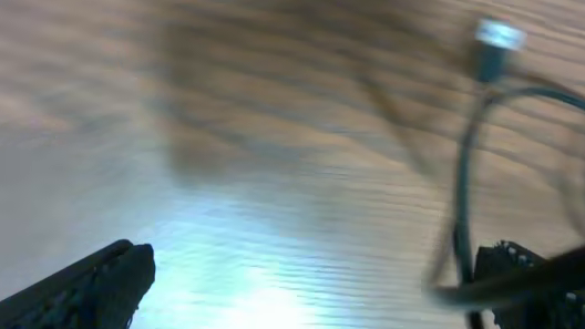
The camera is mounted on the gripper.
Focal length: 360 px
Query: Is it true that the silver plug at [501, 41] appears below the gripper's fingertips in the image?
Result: No.
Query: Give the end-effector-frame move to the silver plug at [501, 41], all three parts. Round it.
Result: Right 10 centimeters, up 3 centimeters, forward 13 centimeters.
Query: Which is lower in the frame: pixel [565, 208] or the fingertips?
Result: The fingertips.
